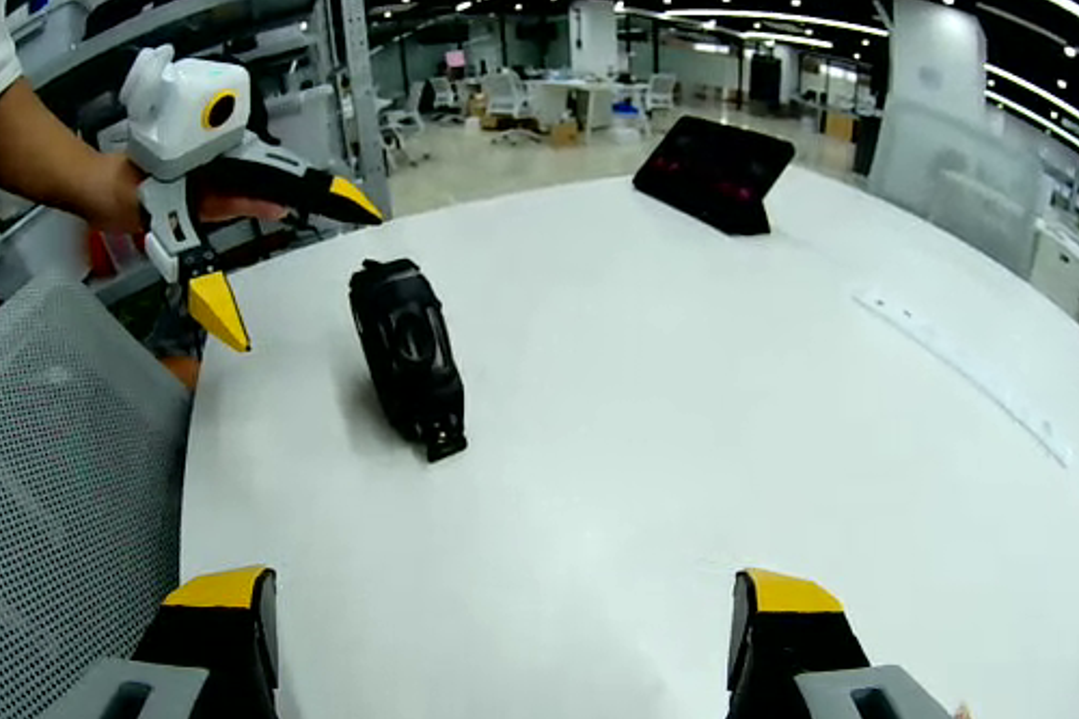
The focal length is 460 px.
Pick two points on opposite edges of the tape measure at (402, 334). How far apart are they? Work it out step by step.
Real size ≈ 11.9 cm
Edge pixels: (383, 261), (437, 459)
Size in pixels = √((437 − 383)² + (459 − 261)²) = 205 px
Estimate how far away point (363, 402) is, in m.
0.28
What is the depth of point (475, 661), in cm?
15.1
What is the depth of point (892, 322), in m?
0.31
